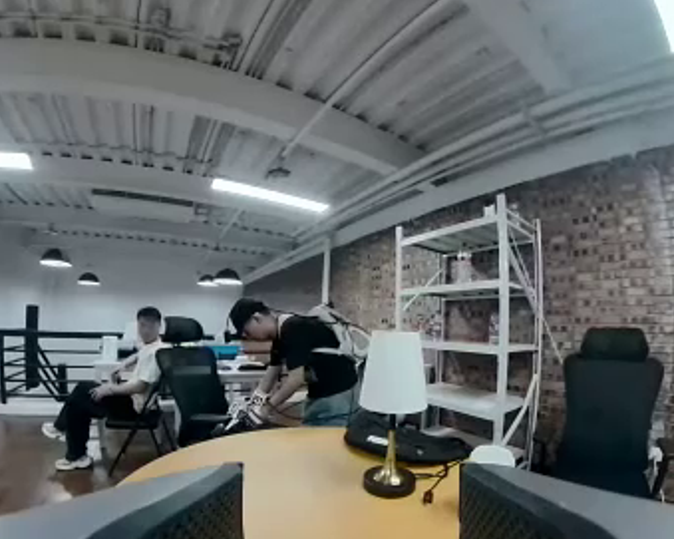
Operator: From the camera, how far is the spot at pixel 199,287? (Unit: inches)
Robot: 200.9
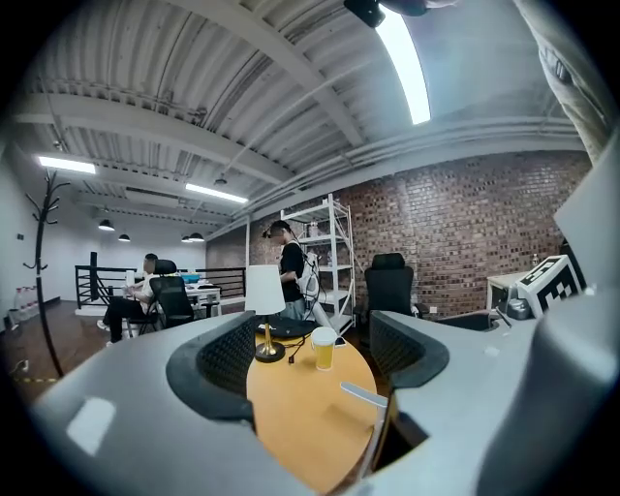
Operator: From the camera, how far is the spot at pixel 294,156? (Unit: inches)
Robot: 90.7
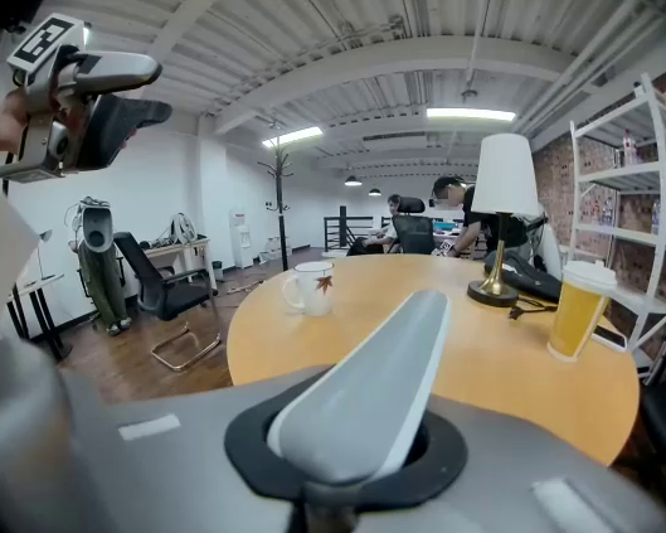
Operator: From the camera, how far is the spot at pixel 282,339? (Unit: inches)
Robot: 11.1
